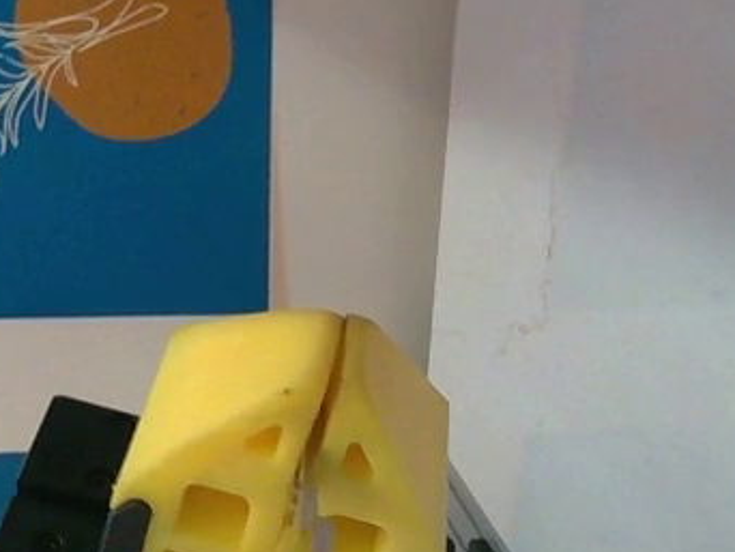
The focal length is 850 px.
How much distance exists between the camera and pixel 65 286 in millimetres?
673

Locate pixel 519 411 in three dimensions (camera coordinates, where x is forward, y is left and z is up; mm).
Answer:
(516, -91, -83)

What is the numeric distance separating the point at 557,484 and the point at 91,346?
41.0cm

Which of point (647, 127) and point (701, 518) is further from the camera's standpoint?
point (647, 127)

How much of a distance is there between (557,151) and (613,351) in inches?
4.74

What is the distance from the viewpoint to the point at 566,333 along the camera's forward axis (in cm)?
45.5

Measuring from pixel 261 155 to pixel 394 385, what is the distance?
567 millimetres

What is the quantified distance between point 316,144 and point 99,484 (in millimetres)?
526

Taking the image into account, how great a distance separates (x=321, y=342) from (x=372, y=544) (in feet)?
0.107

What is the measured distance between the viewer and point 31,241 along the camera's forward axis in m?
0.658

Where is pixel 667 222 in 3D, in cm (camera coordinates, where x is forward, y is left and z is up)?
(36.4, -12.4, 2.1)

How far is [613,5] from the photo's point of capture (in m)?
0.411

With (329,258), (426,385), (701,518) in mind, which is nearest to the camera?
(426,385)

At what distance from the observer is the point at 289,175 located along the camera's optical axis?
68.2cm

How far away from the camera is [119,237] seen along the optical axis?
0.670 m

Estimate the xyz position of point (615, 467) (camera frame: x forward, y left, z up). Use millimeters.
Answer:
(399, -116, -90)

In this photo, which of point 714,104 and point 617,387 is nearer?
point 714,104

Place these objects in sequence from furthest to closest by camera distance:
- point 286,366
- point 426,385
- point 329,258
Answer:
point 329,258, point 426,385, point 286,366

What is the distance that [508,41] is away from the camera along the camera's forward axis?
0.537 m

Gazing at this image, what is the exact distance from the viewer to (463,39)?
2.020ft

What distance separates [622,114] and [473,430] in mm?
268

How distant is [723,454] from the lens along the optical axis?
1.058 feet

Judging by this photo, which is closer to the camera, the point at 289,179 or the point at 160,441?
the point at 160,441
